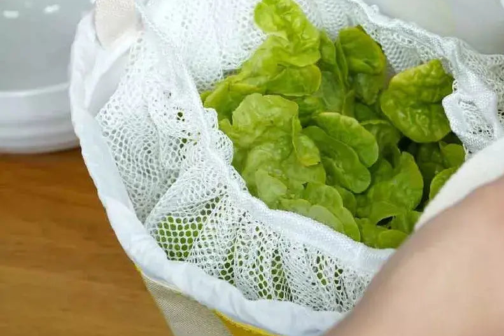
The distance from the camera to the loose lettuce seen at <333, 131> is 63.7 centimetres.
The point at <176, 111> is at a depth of 60.4 centimetres.
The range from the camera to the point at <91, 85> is 58.6 centimetres.
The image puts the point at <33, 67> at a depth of 75.6 centimetres.
